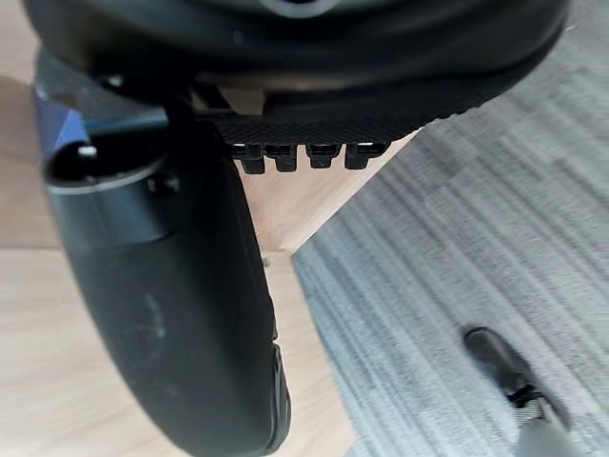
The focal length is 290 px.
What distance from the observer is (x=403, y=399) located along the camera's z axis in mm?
582

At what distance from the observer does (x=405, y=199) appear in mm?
608

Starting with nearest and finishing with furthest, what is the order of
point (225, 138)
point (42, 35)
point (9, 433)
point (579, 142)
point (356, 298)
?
point (42, 35) < point (225, 138) < point (9, 433) < point (579, 142) < point (356, 298)

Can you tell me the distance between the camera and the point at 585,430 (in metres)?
0.428

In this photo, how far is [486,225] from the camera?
1.717ft

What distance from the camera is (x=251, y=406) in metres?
0.066

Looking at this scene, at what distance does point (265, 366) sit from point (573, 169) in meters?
0.606

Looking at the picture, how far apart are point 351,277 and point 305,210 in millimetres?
187

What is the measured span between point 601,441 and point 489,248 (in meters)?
0.332

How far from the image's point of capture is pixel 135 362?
0.055 m

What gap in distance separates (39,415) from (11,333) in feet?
0.272

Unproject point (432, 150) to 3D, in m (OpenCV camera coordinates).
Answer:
(0.251, -0.164, 0.585)

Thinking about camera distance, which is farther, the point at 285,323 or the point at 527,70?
the point at 285,323

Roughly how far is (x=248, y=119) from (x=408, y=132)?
4.6cm

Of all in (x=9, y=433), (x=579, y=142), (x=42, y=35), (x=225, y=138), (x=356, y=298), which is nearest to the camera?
(x=42, y=35)

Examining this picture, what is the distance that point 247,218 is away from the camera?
65 millimetres

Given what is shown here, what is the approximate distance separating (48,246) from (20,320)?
91mm

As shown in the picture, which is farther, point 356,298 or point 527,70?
point 356,298

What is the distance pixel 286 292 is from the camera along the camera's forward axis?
2.081 feet

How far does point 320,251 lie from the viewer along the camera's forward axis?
0.714m

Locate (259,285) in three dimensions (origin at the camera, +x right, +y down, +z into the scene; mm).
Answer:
(-11, 12, 66)

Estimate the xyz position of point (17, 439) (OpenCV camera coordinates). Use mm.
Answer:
(-258, 184, 242)

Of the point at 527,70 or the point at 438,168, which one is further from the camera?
the point at 438,168
